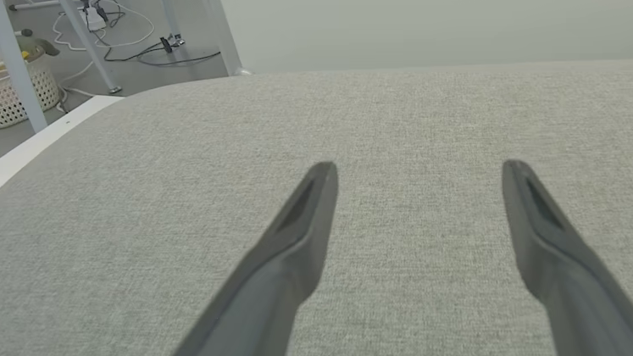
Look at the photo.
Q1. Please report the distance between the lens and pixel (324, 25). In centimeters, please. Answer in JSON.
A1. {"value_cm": 61.2}

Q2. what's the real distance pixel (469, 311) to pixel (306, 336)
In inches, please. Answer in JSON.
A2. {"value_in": 2.8}

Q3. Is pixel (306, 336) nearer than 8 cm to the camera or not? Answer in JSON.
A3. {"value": false}

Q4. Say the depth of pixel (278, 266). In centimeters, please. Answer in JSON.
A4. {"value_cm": 7.6}

